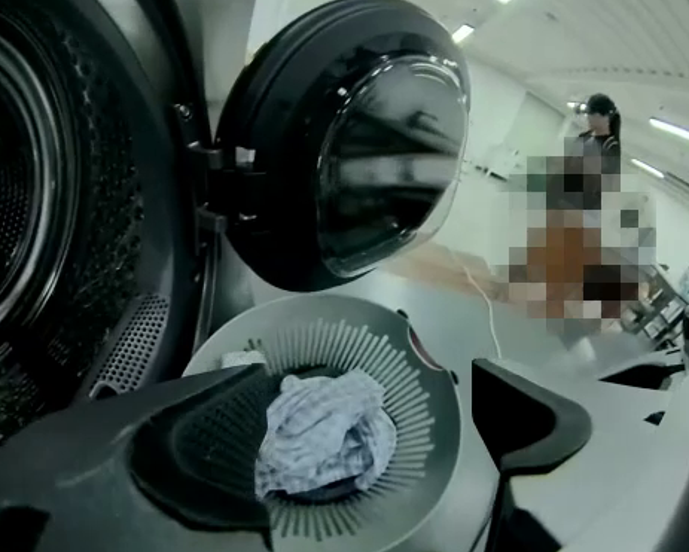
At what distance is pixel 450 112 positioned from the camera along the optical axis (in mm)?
260

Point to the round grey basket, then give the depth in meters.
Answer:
(409, 365), 0.364 meters

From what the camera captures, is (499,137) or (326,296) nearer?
(326,296)

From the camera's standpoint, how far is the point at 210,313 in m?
0.277

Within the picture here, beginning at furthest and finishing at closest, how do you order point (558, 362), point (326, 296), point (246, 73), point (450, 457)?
1. point (558, 362)
2. point (326, 296)
3. point (450, 457)
4. point (246, 73)

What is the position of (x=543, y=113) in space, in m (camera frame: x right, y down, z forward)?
(4.858, -3.961, 3.437)

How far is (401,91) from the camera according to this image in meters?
0.191

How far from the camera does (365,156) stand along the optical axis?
223mm

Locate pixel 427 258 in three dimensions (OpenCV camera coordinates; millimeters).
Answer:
(469, -97, 1209)

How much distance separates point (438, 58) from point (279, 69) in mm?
201

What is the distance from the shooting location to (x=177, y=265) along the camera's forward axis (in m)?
0.218

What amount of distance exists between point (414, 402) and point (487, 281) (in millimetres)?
1030

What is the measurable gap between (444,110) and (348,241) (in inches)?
9.25

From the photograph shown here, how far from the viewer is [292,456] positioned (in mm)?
300

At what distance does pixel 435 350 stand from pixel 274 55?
72.7 cm

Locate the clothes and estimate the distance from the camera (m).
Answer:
(328, 435), 0.324 m

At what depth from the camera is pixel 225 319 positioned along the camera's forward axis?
1.046 ft

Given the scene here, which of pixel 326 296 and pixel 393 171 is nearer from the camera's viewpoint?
pixel 393 171

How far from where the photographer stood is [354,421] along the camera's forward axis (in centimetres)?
35.8
